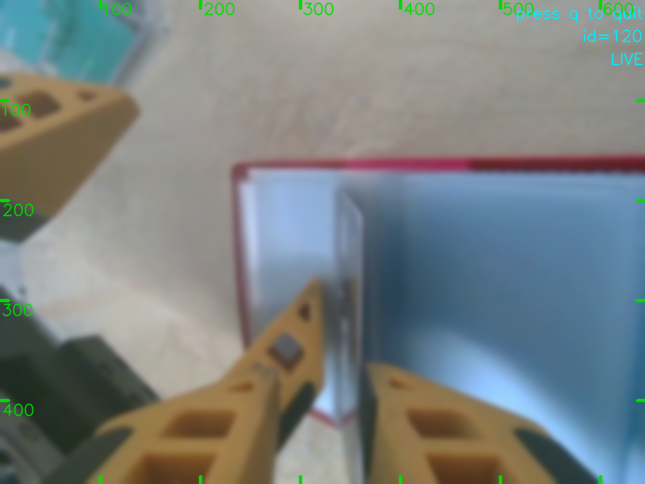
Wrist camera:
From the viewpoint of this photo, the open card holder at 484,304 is 10.2 centimetres away.
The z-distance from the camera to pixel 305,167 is 14.6 centimetres.
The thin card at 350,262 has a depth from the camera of 12.4 centimetres.
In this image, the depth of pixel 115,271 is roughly 31.0 centimetres.
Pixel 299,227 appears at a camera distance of 14.4 centimetres.
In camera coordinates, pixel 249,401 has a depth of 7.2 centimetres.
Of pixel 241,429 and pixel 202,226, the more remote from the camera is pixel 202,226.
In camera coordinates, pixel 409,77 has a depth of 11.3 centimetres.
